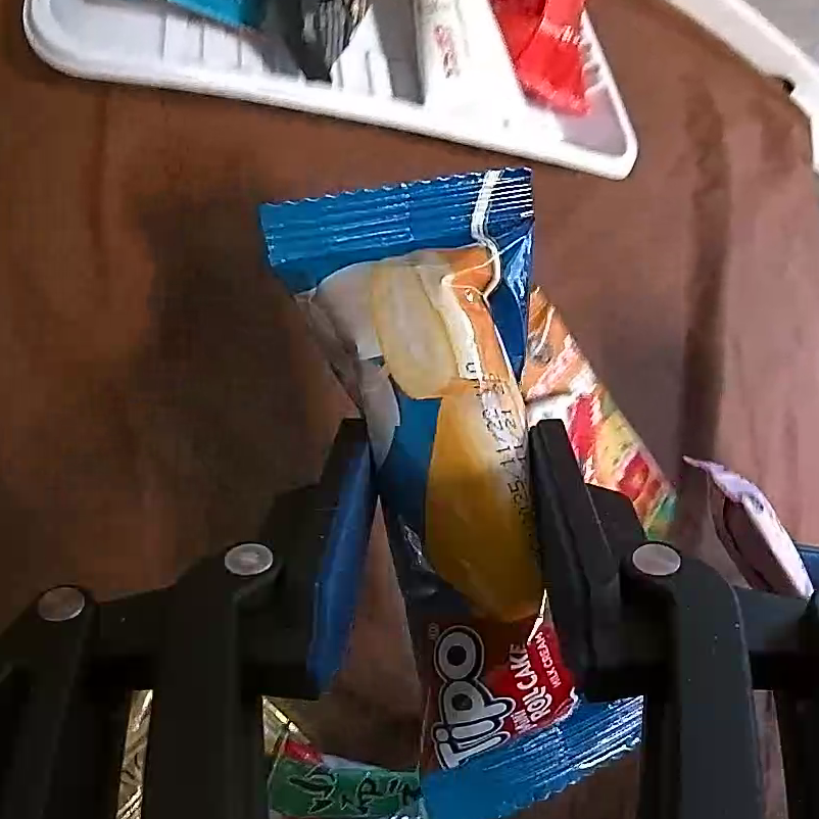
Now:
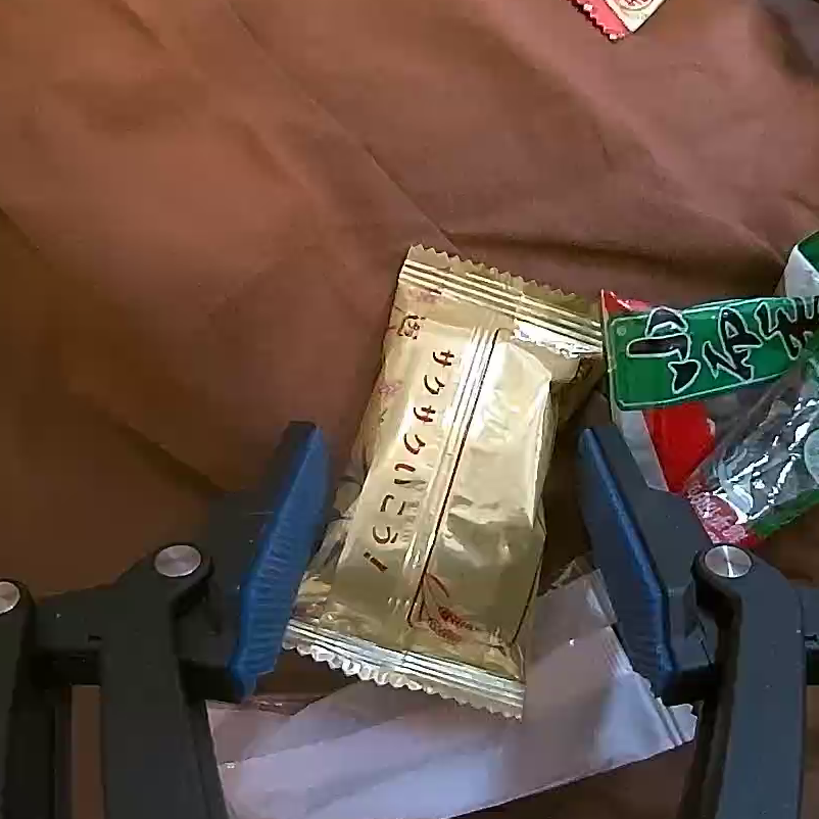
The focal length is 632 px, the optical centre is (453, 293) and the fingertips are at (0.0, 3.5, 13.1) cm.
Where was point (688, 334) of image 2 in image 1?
[334, 785]
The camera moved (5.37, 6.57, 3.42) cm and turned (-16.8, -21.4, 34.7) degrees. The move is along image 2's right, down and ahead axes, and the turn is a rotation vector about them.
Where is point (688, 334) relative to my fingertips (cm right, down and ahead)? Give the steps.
In image 1: (334, 785)
Lens distortion: too large to triangulate
Estimated depth ≈ 12.7 cm
Right of the camera ≈ 5.0 cm
Down from the camera ≈ 0.9 cm
Offset = (right, down, depth) − fingertips = (5.0, 0.9, 12.7) − (0.0, 3.5, 13.1) = (5.0, -2.6, -0.4) cm
Between the fingers? no
